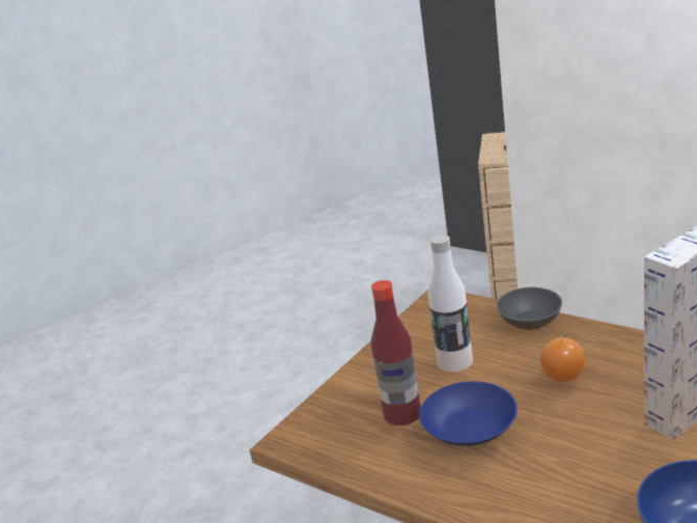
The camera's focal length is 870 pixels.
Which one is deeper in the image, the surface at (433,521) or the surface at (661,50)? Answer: The surface at (661,50).
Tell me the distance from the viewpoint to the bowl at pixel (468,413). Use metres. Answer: 1.3 metres.
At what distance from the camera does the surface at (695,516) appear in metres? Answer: 1.1 metres.
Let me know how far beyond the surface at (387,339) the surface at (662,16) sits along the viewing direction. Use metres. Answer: 0.3 metres.
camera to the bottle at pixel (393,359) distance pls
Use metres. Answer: 1.3 metres.
